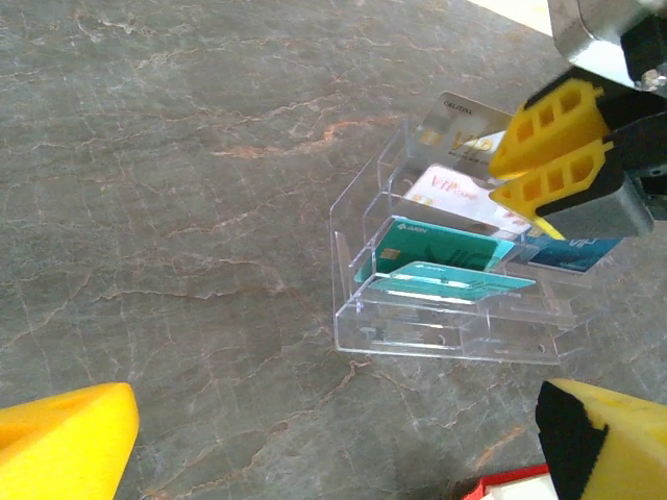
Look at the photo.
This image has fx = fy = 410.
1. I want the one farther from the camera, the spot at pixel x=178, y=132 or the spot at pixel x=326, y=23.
The spot at pixel x=326, y=23.
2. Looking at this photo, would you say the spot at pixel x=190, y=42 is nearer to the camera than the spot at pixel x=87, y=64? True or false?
False.
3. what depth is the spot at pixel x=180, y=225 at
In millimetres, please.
247 millimetres.
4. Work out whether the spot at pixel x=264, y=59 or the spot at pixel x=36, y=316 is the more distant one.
The spot at pixel x=264, y=59.
